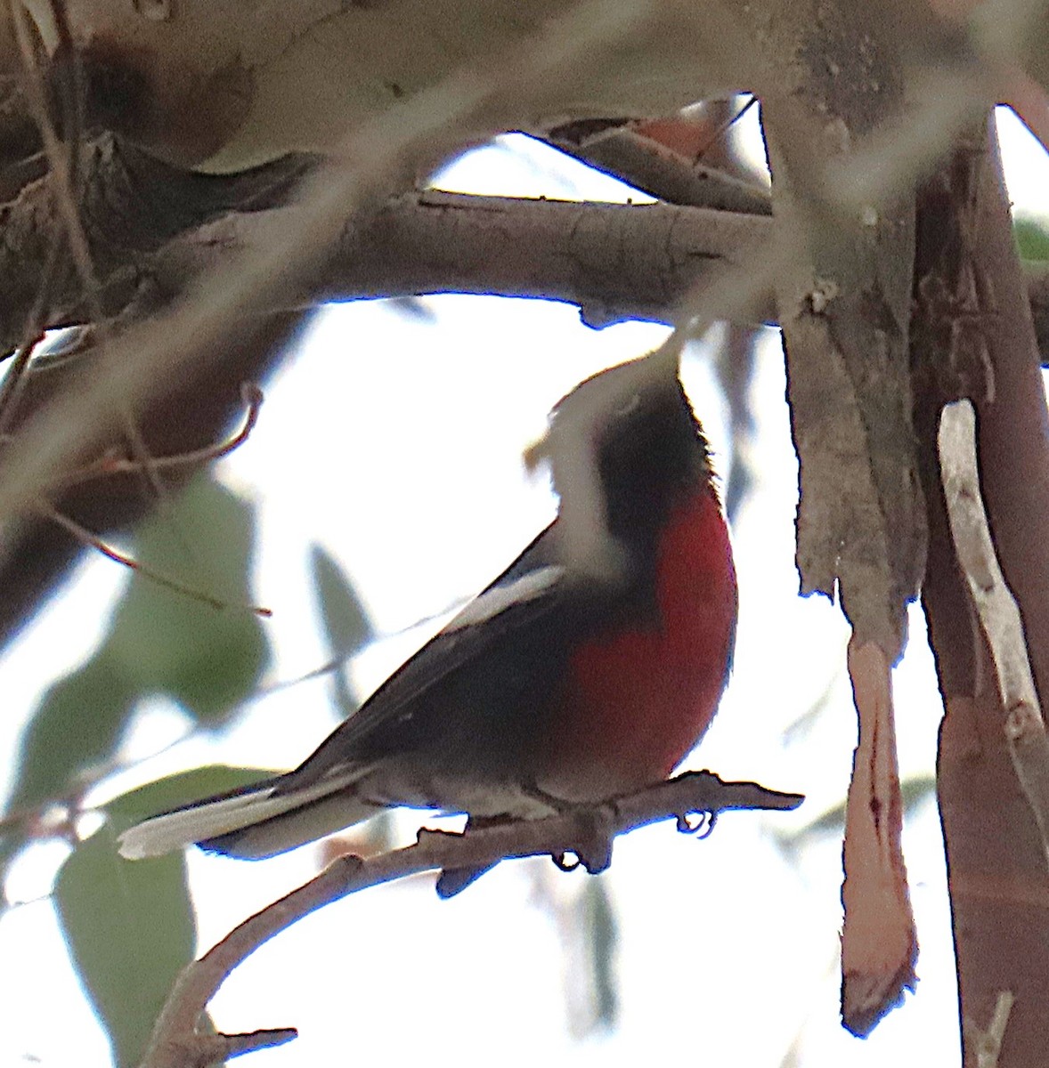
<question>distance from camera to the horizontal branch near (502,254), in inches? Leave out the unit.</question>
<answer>17.0</answer>
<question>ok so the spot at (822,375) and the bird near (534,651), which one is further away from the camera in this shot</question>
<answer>bird near (534,651)</answer>
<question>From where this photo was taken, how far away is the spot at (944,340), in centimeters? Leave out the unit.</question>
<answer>32.3</answer>
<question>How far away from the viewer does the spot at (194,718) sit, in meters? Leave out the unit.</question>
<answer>0.451</answer>
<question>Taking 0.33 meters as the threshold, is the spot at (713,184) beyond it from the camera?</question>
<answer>yes</answer>
